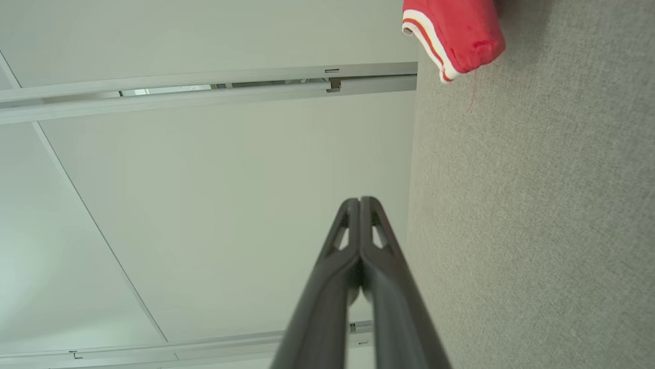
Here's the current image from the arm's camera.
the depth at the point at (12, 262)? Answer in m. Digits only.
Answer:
0.999
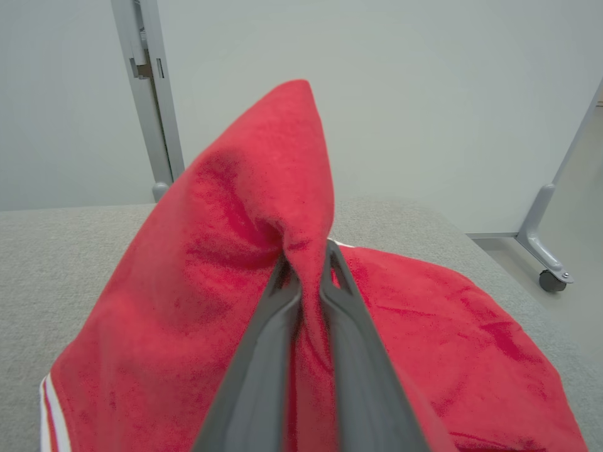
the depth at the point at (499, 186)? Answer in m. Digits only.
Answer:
0.879
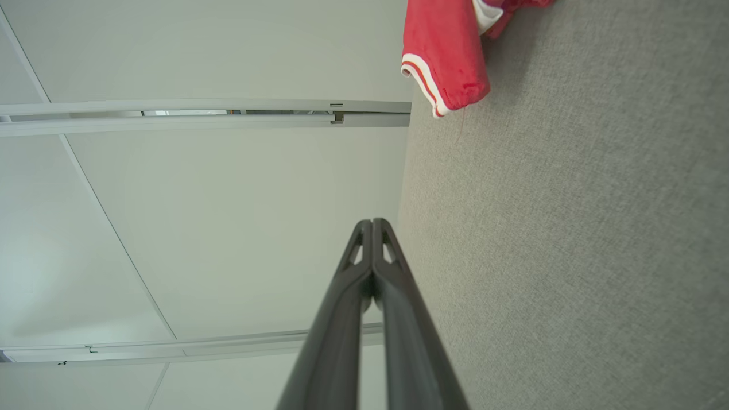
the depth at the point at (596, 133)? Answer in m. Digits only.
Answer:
0.147
